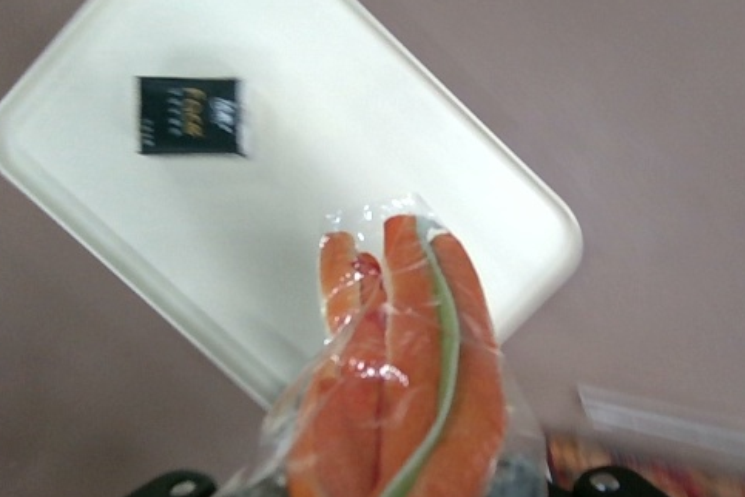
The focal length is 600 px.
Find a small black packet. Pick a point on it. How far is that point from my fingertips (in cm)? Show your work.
Where the fingertips would meet: at (415, 424), depth ~ 15.5 cm
Small black packet: at (190, 114), depth ~ 40.7 cm
Forward = object depth - fingertip depth = 40.7 - 15.5 = 25.2 cm
Right of the fingertips ~ -17.0 cm
Down from the fingertips ~ -12.6 cm
Straight-line distance = sqrt(forward**2 + right**2 + down**2) = sqrt(25.2**2 + (-17.0)**2 + (-12.6)**2) = 32.9 cm
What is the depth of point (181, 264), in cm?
44.5
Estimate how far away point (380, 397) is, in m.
0.114
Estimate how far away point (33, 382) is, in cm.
45.1
